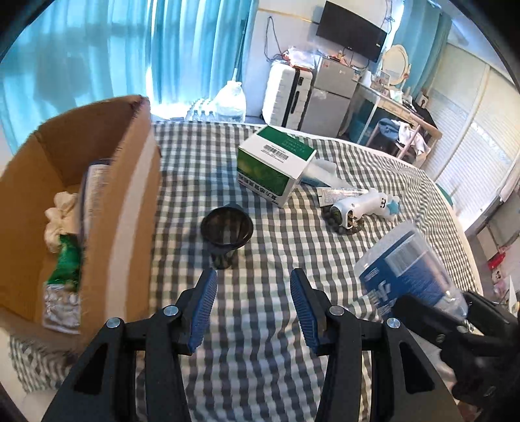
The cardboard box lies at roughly 14.5 centimeters from the camera.
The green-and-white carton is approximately 9.2 centimeters in width.
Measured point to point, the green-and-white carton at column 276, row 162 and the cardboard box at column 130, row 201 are 17.9 centimeters apart.
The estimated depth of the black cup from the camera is 26.9 centimeters.
